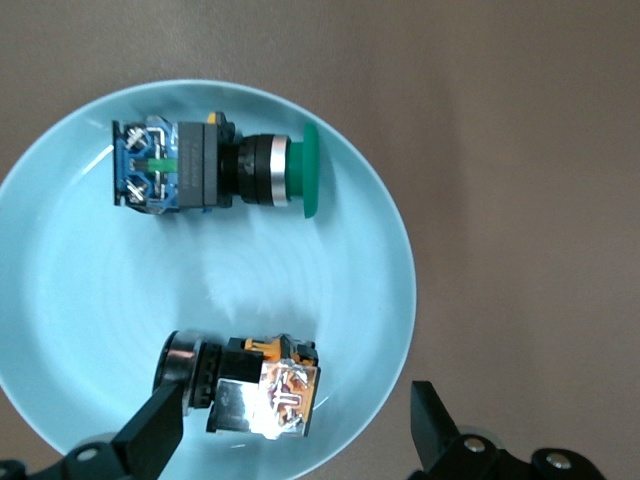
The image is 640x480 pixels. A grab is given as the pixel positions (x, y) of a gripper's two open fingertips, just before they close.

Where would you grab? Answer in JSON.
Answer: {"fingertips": [[154, 360], [325, 397]]}

